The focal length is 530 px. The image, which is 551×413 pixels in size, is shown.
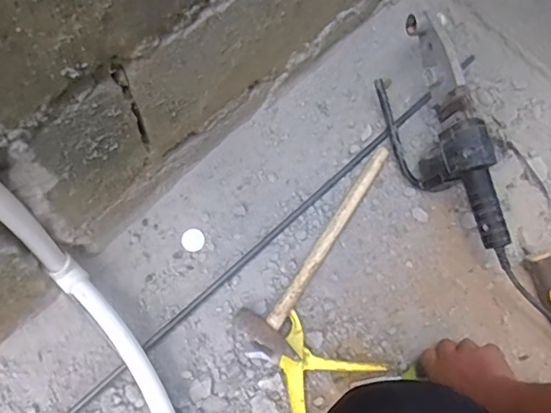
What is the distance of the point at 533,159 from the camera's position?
2.519 ft

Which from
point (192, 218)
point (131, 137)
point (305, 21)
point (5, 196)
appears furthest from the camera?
point (192, 218)

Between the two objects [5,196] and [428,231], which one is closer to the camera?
[5,196]

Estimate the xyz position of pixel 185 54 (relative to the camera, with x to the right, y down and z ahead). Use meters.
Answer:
(-0.088, -0.149, 0.514)

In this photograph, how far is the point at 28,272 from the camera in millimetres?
599

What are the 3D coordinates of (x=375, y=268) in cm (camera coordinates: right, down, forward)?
(13.8, 8.6, 73.1)

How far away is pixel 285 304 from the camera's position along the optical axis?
2.247 feet

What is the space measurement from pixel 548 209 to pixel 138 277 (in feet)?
1.88

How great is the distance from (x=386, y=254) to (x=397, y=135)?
0.18 meters

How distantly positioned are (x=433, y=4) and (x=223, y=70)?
411 mm

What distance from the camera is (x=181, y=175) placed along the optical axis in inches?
28.47

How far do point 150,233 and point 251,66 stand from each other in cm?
26.7

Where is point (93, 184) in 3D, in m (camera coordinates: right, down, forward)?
(-0.199, -0.024, 0.578)

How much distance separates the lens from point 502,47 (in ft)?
2.58

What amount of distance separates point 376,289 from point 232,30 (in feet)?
1.27

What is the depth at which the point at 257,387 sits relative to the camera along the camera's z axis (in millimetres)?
682

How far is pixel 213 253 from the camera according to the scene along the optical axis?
727 millimetres

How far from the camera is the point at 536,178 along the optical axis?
72.7 cm

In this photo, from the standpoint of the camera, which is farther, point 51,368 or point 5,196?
point 51,368

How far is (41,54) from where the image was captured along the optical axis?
38.1cm

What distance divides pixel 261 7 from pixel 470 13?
0.40m

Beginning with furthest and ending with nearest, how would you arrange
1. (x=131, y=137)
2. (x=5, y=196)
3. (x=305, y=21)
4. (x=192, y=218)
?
(x=192, y=218), (x=305, y=21), (x=131, y=137), (x=5, y=196)

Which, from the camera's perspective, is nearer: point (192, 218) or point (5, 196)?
point (5, 196)
